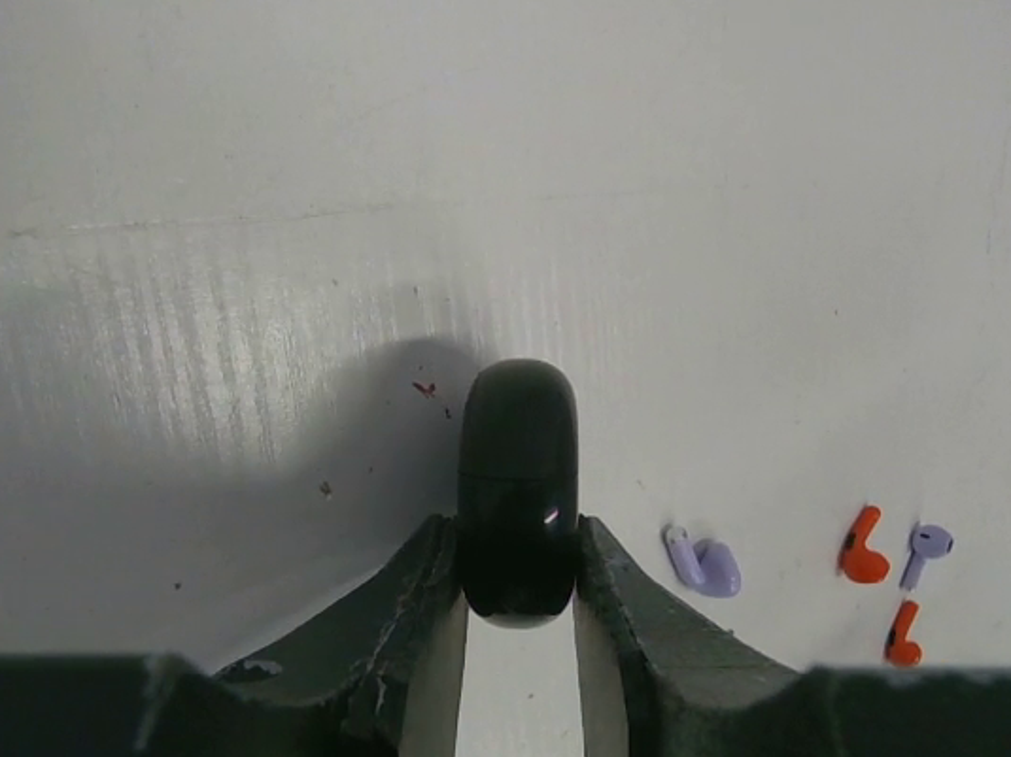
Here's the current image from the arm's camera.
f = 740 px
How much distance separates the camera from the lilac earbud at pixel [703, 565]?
Approximately 21.6 centimetres
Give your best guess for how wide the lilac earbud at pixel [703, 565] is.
Approximately 1.6 centimetres
